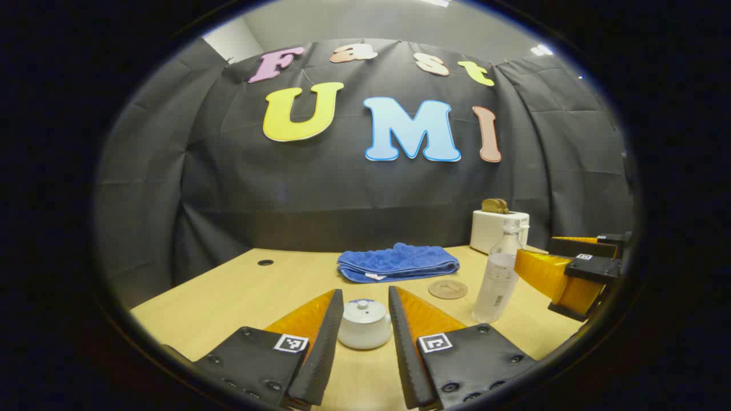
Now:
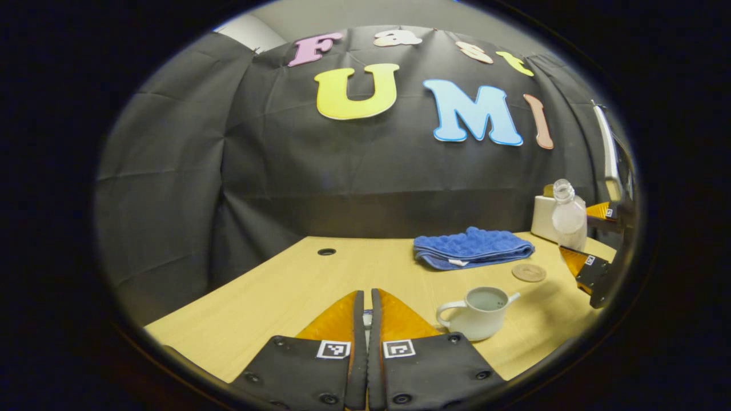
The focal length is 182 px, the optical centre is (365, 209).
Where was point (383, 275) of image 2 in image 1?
[305, 285]
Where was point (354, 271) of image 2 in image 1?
[282, 281]
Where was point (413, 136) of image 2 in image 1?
[347, 156]
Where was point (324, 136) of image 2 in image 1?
[267, 155]
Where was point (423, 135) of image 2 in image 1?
[356, 155]
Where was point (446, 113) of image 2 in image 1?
[380, 133]
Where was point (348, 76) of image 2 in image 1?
[295, 96]
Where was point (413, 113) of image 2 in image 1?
[350, 132]
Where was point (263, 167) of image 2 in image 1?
[216, 183]
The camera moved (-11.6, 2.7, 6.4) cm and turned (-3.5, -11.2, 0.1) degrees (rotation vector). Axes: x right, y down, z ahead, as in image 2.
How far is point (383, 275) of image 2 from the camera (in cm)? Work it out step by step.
In image 1: (305, 285)
Lens distortion: too large to triangulate
Depth by eye ≈ 39.9 cm
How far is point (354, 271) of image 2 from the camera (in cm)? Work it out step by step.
In image 1: (282, 281)
Lens distortion: too large to triangulate
Depth by eye ≈ 42.4 cm
